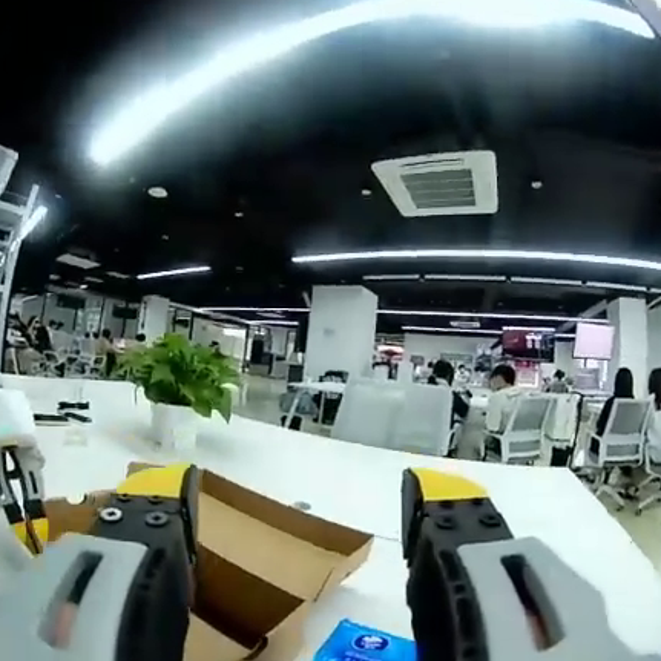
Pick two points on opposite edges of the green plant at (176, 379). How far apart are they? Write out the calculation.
True span ~ 18.3 cm
Opposite edges: (170, 404), (188, 340)
Span in pixels = sqrt((188 - 170)**2 + (404 - 340)**2) = 66 px
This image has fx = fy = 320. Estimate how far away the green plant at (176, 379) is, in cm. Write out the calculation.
Depth = focal length * true span / span in pixels = 320 * 18.3 / 66 = 88.7 cm
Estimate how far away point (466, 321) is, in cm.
443.9
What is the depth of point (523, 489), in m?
0.594
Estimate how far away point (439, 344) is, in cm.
447.1
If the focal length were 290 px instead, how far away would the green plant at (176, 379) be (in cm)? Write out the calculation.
Depth = focal length * true span / span in pixels = 290 * 18.3 / 66 = 80.4 cm
